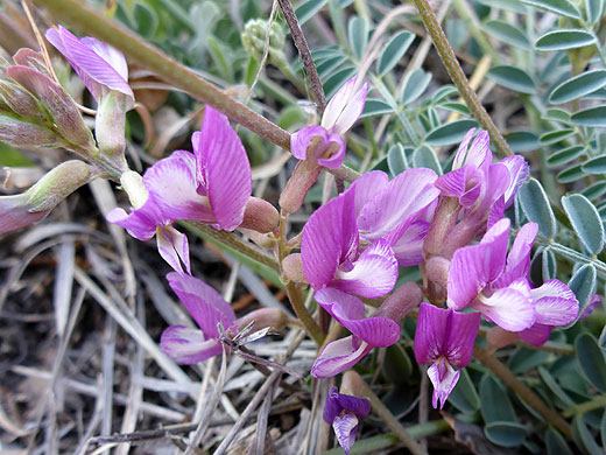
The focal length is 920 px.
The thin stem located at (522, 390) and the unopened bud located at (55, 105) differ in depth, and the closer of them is the unopened bud.
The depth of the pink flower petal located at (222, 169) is eleven centimetres.
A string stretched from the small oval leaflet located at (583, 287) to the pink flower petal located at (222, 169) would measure five centimetres.
